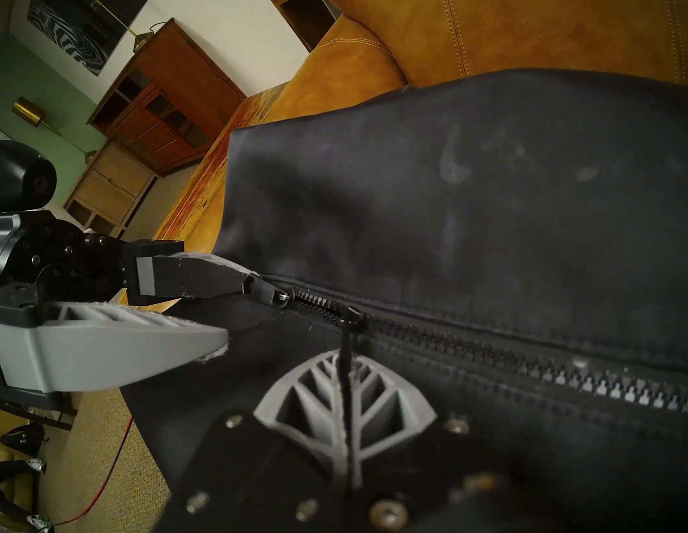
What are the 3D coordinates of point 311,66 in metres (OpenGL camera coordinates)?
(-0.057, 0.351, -0.531)

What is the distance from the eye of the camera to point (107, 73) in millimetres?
2564

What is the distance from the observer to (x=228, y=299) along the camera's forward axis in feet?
0.626

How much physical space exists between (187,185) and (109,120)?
93.84 inches

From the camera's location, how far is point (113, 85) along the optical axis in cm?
196.8

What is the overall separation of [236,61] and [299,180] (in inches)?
94.24

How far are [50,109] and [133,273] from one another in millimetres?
4300

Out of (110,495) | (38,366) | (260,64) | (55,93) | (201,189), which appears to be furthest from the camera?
(55,93)

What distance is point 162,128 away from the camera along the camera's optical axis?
2383 mm

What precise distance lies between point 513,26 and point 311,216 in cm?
40.5

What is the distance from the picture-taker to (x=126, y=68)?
5.805 feet

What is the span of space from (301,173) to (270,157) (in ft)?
0.092

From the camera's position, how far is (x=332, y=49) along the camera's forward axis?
52.9 cm

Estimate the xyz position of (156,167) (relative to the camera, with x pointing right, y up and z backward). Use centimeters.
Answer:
(-195.7, 103.6, -312.5)

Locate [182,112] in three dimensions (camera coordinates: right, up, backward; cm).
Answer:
(-115.2, 110.5, -211.7)

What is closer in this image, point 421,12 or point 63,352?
point 63,352

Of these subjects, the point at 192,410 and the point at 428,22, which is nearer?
the point at 192,410

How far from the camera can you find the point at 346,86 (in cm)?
48.1

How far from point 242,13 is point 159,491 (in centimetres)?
249.2

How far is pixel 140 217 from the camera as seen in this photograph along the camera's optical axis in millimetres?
3127

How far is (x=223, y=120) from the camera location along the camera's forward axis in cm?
222.5

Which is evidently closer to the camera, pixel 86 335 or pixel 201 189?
pixel 86 335

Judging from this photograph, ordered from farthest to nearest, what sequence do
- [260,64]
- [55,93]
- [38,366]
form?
[55,93], [260,64], [38,366]
